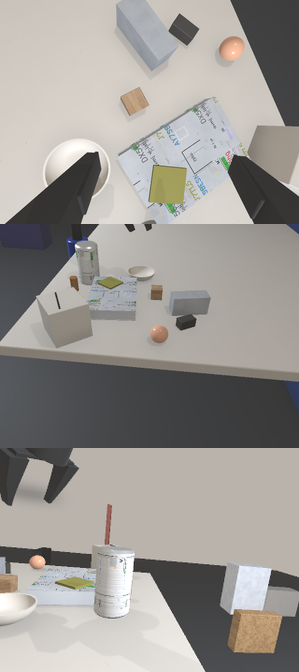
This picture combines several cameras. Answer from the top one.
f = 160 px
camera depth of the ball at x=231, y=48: 11.2in
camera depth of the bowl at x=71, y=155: 10.2in
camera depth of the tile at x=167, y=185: 10.0in
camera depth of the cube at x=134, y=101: 10.0in
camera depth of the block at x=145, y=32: 9.5in
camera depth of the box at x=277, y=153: 10.4in
